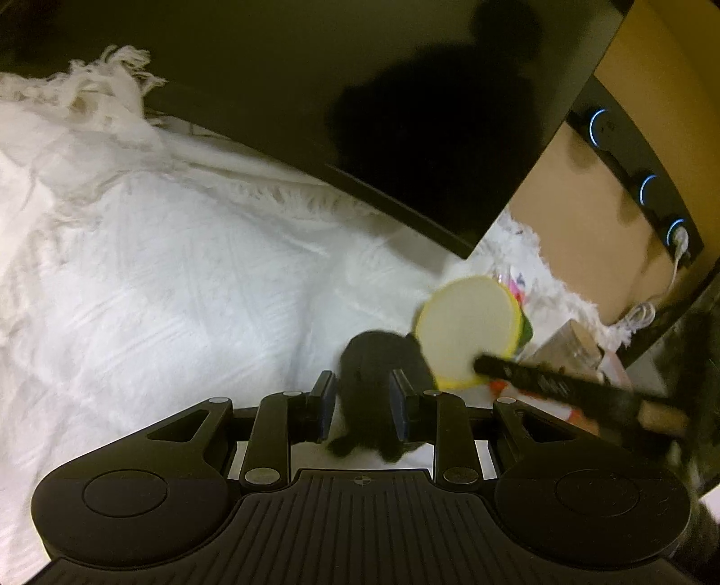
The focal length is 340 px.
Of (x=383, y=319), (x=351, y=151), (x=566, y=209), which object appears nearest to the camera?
(x=351, y=151)

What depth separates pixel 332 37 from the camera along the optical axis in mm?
213

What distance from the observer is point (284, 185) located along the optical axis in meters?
0.337

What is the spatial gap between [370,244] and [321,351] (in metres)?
0.150

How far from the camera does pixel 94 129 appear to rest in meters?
0.211

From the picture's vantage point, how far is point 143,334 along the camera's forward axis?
0.578 ft

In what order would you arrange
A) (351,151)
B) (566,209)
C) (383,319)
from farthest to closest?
(566,209), (383,319), (351,151)

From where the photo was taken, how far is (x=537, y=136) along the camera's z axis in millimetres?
252

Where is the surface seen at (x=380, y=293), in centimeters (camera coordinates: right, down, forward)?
(2.5, -0.3, 36.7)

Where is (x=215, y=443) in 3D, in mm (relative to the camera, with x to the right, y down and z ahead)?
(-36, 37, 72)

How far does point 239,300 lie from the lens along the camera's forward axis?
0.218m

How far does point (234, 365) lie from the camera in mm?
197

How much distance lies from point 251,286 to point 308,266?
56mm

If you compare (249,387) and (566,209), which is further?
(566,209)

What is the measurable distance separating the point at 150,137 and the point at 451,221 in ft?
1.013

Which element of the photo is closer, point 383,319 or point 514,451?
point 514,451

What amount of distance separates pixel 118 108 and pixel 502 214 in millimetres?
478

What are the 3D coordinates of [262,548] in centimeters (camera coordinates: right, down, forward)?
(-1.5, 4.0, 4.1)

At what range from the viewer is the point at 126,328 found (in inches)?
6.75

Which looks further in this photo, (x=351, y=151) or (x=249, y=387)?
(x=351, y=151)

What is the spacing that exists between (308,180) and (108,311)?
23.3 cm

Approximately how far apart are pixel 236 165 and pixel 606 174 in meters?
0.518

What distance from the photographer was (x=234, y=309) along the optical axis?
214mm
